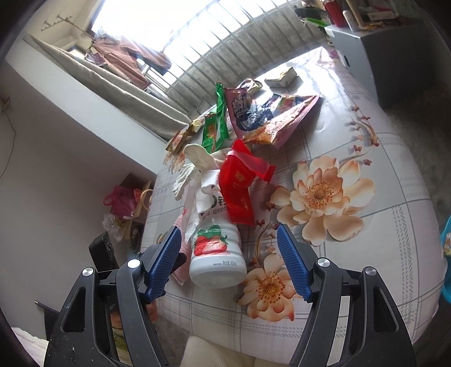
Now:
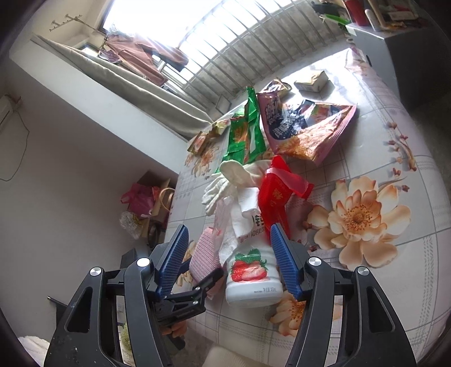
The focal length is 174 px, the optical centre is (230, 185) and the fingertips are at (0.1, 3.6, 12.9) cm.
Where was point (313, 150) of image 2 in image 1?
[274, 135]
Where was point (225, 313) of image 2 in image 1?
[196, 298]
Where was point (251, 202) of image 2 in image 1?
[211, 180]
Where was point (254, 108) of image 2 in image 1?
[220, 102]
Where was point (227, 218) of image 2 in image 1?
[192, 199]
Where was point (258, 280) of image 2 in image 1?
[217, 253]
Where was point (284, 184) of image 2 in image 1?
[245, 166]
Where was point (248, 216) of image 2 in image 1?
[208, 193]
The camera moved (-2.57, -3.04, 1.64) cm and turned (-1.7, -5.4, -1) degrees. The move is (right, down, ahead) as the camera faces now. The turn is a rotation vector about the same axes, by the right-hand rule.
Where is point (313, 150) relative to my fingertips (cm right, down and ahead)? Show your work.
Match in image 1: (274, 135)
Lens distortion: too large to triangulate
Depth by eye ≈ 21.5 cm
Right of the camera ≈ 11.3 cm
Down from the camera ≈ -4.8 cm
Offset = (right, down, depth) − fingertips = (11.3, -4.8, 21.5) − (0.1, 3.6, 12.9) = (11.2, -8.4, 8.6) cm
Would the fingertips close on that exact spot? no
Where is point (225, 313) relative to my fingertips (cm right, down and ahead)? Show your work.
Match in image 1: (196, 298)
Lens distortion: too large to triangulate
Depth by eye ≈ 21.8 cm
Right of the camera ≈ -0.8 cm
Down from the camera ≈ 19.9 cm
Offset = (right, down, depth) − fingertips = (-0.8, 19.9, 21.8) − (0.1, 3.6, 12.9) = (-0.9, 16.3, 8.9) cm
Would the fingertips close on that exact spot? no
